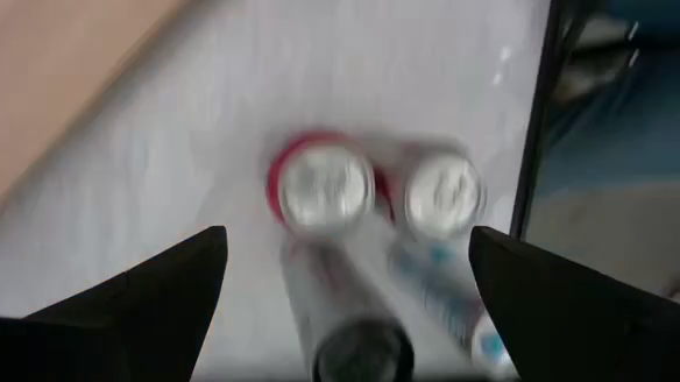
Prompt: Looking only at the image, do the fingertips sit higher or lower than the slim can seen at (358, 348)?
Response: higher

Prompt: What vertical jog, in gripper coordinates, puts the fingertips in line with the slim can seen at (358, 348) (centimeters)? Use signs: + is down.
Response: 9.8

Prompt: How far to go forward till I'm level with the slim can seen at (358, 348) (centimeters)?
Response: 5.9

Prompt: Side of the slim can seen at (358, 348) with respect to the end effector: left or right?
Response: right

